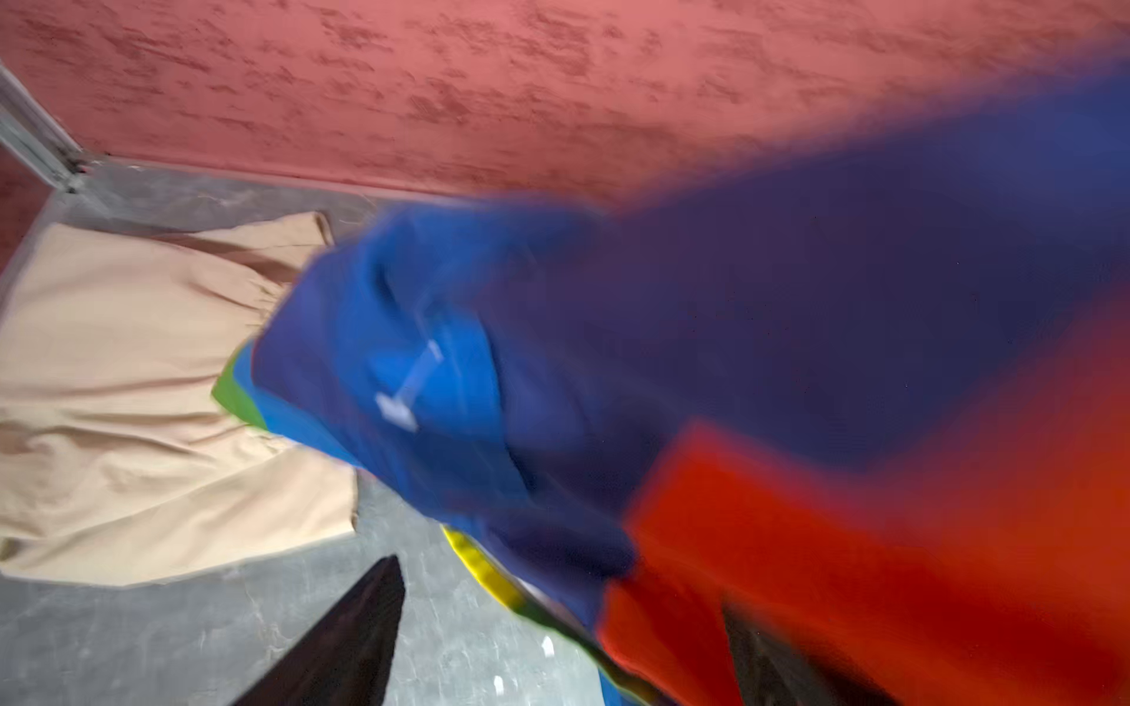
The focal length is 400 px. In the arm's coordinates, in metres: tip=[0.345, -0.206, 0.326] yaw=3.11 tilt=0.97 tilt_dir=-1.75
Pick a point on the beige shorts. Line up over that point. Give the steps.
Beige shorts: pixel (122, 398)
Spot straight below the gripper: (482, 576)
Error right in the image ≈ -0.307 m
Error up in the image ≈ 0.123 m
Image right, in the arm's axes = (cos(yaw), sin(yaw)) = (cos(3.11), sin(3.11)) = (-1.000, 0.032)
Image up, in the arm's axes = (-sin(yaw), cos(yaw)) = (-0.032, -1.000)
Move = error right * image right + error up * image up = -0.307 * (-1.000, 0.032) + 0.123 * (-0.032, -1.000) = (0.303, -0.133) m
Target = tip + move = (0.345, -0.206) + (0.303, -0.133) = (0.648, -0.339) m
Distance to move = sqrt(0.303^2 + (-0.133)^2) = 0.331 m
Lined up before moving (within 0.02 m)? 0.331 >= 0.02, so no
